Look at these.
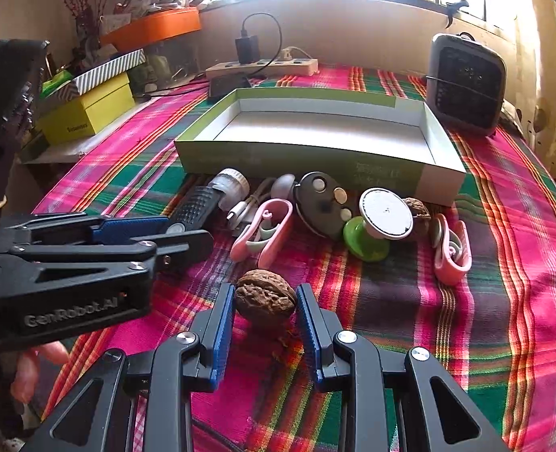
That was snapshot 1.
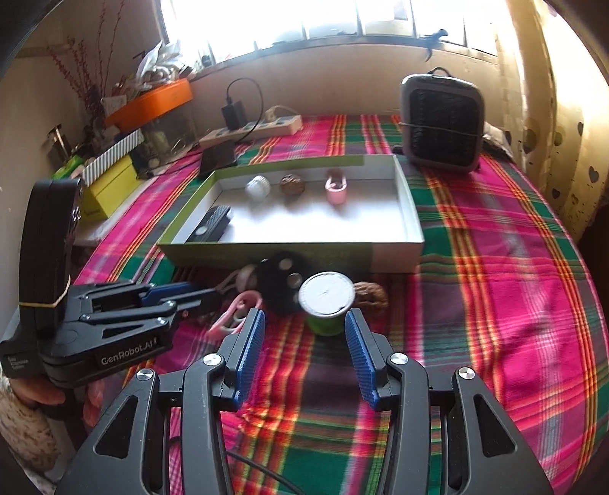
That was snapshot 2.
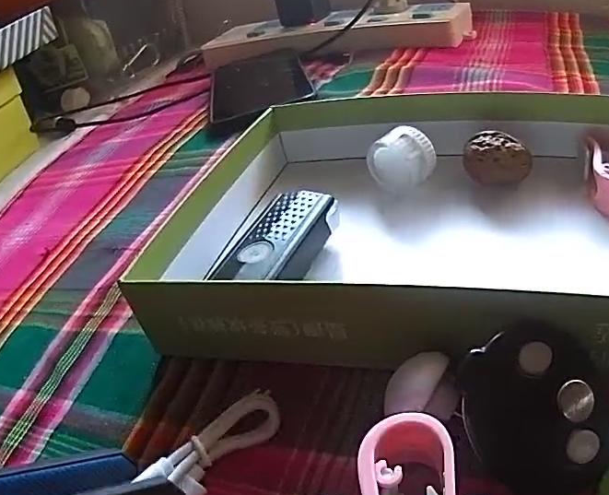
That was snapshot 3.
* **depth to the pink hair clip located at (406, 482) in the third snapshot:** 117 mm
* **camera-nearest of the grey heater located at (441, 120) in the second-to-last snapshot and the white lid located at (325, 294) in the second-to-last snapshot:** the white lid
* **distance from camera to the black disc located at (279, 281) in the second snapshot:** 169 mm
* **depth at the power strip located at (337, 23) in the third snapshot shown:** 489 mm
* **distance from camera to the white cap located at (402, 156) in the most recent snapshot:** 246 mm
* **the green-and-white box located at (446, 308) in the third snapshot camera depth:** 149 mm
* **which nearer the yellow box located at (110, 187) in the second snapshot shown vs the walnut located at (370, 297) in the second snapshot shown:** the walnut
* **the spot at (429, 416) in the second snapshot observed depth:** 48 mm
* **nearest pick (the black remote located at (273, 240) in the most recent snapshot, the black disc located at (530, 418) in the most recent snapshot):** the black disc
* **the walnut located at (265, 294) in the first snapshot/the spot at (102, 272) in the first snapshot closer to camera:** the spot at (102, 272) in the first snapshot
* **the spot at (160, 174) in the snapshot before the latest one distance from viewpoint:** 462 mm
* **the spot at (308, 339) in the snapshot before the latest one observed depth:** 157 mm
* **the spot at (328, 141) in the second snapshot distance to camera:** 390 mm
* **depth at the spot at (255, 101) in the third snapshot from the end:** 293 mm
